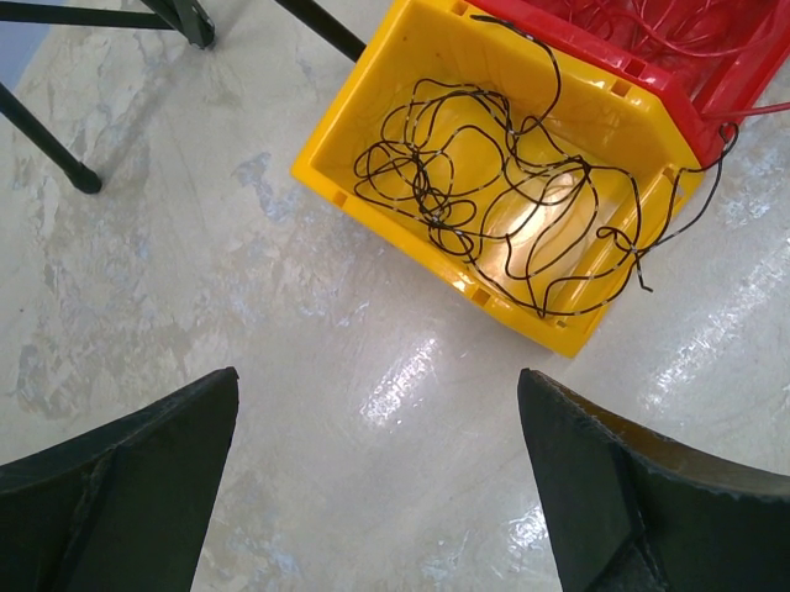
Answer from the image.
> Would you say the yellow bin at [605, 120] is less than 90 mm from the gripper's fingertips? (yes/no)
No.
